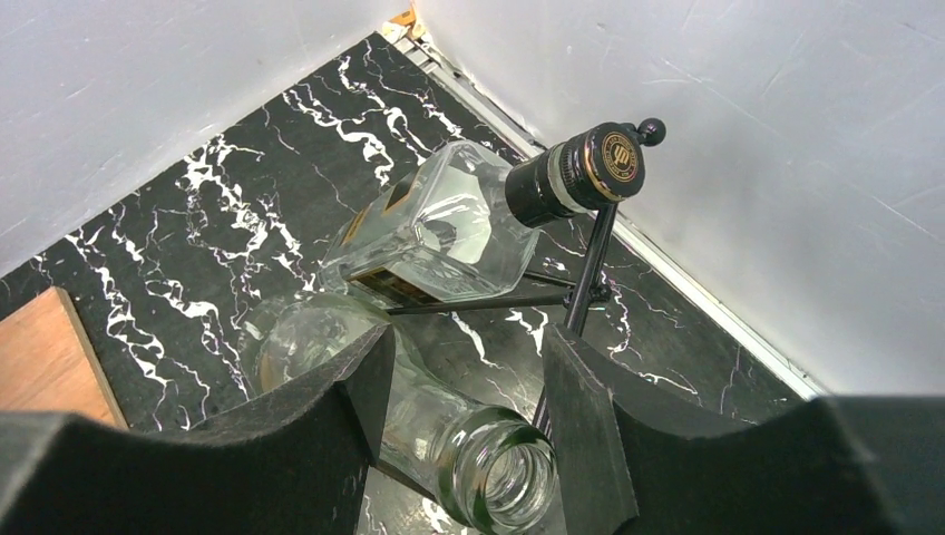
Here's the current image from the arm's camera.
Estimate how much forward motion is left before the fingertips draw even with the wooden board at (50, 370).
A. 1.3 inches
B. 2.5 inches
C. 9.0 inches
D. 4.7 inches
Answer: D
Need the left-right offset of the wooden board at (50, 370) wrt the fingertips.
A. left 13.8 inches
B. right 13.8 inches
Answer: A
